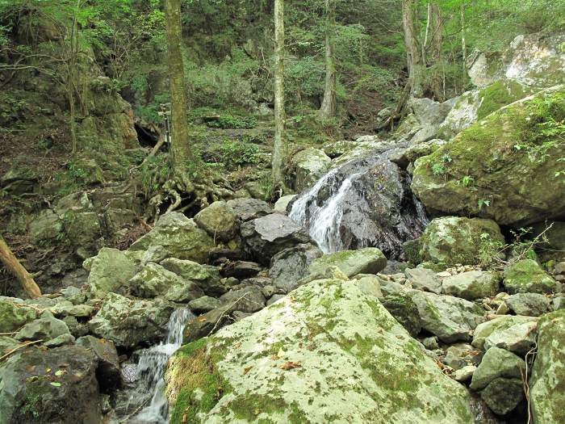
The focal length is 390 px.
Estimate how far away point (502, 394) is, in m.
2.73
